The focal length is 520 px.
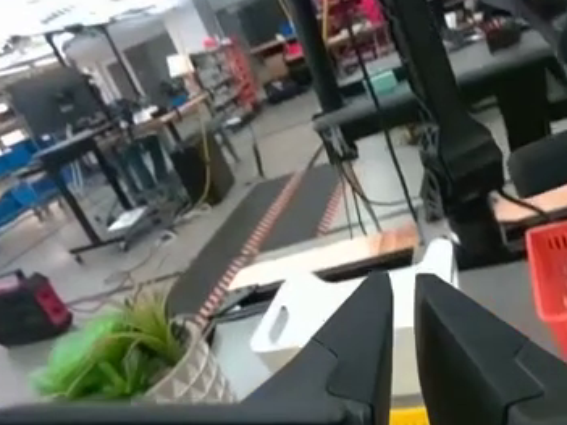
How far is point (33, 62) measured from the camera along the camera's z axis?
16.869ft

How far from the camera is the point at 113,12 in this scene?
16.672 ft

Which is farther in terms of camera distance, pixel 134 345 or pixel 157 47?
pixel 157 47

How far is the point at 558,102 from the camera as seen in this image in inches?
38.85

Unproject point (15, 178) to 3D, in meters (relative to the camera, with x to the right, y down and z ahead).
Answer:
(-2.540, -0.329, 5.372)

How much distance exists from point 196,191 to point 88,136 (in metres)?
0.98

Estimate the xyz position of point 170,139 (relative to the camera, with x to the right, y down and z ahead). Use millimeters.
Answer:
(-1009, -664, 4932)

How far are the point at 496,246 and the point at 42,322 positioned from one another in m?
3.51

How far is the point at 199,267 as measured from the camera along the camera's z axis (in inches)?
130.17

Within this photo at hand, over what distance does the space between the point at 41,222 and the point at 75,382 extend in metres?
5.64

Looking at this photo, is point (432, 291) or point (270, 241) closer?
point (432, 291)

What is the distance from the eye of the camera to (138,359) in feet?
1.53

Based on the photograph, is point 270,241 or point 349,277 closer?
point 349,277

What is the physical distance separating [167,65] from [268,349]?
5.01 meters

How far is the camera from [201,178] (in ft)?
15.45

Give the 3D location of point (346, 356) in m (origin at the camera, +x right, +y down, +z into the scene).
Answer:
(0.008, 0.019, 0.069)

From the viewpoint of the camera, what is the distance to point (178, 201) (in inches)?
192.40

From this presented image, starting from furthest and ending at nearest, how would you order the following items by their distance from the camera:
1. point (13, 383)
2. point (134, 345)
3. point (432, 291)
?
point (13, 383)
point (134, 345)
point (432, 291)

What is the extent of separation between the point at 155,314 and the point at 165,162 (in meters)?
4.60

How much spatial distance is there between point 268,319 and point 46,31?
527.0 cm

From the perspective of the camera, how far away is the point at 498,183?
556mm

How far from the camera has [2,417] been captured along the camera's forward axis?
3.8cm

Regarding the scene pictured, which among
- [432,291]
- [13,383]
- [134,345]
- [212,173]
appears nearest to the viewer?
[432,291]
